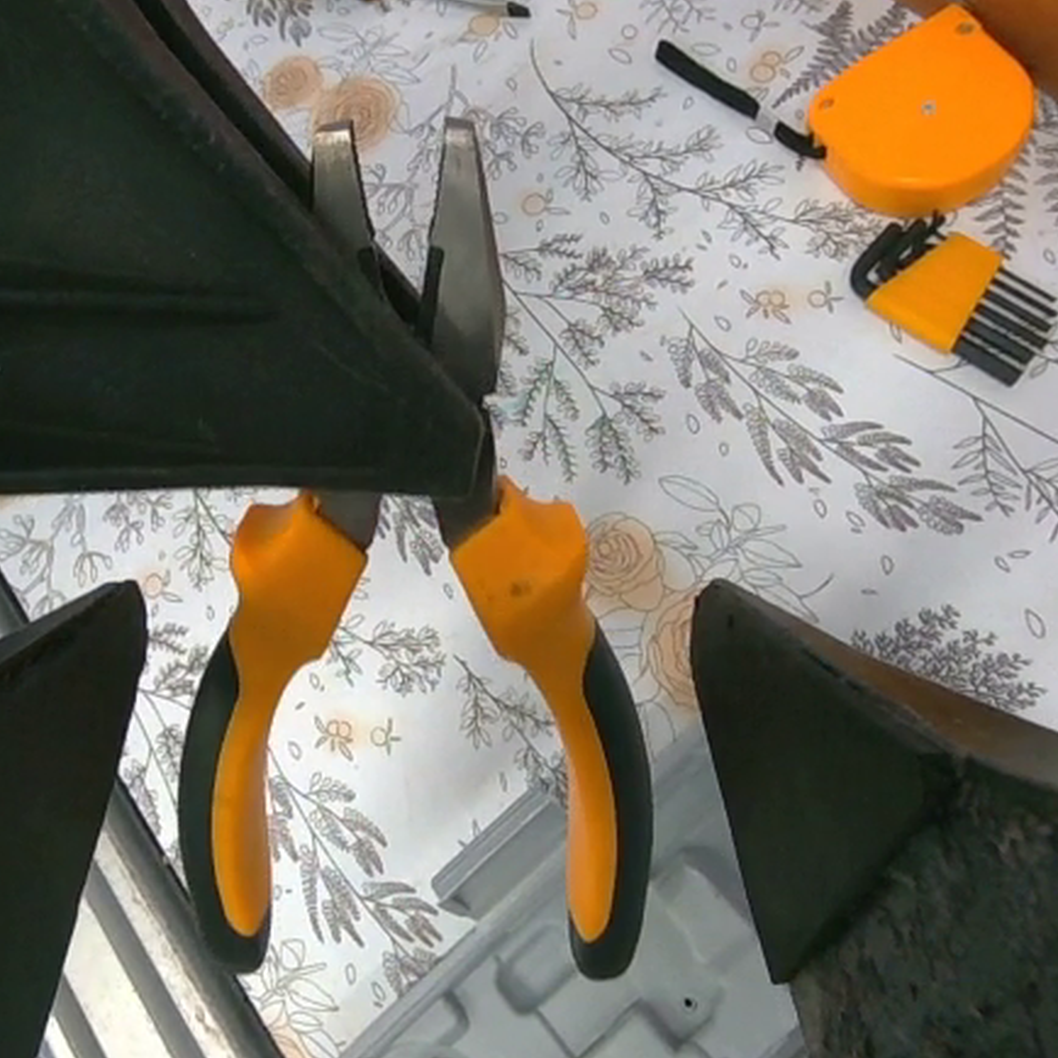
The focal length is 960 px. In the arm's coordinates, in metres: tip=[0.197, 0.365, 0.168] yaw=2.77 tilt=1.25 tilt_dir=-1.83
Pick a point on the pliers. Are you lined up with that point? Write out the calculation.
Pliers: at (515, 547)
Where the gripper would land, going straight down: (413, 605)
Offset right in the image ≈ 0.020 m
Offset up in the image ≈ 0.004 m
Image right, in the arm's axes = (cos(yaw), sin(yaw)) = (cos(2.77), sin(2.77)) = (-0.932, 0.363)
Image up, in the arm's axes = (-sin(yaw), cos(yaw)) = (-0.363, -0.932)
Move = offset right × image right + offset up × image up = 0.020 × (-0.932, 0.363) + 0.004 × (-0.363, -0.932) = (-0.020, 0.004) m
New position = tip + move = (0.197, 0.365) + (-0.020, 0.004) = (0.177, 0.369) m
Distance to move = √((-0.020)² + 0.004²) = 0.02040 m
Lined up (within 0.02 m)? 0.02040 ≥ 0.02, so no
